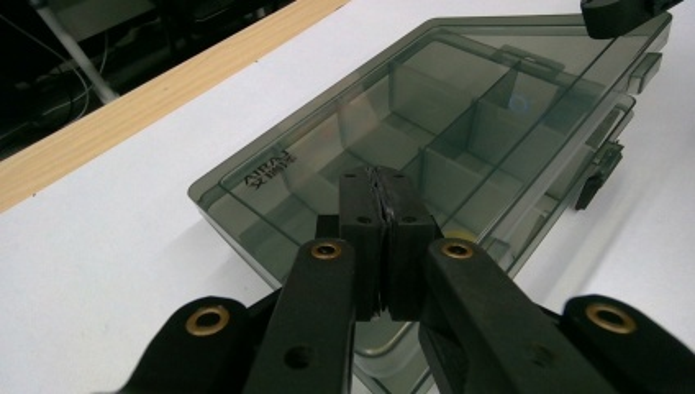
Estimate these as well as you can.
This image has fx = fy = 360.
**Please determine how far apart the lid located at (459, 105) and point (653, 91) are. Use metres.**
0.153m

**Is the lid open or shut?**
The lid is shut.

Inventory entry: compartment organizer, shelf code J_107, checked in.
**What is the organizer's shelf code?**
The organizer's shelf code is J_107.

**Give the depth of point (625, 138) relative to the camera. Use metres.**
0.223m

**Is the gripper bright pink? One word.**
Black.

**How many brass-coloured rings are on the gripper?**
There are four brass-coloured rings on the gripper.

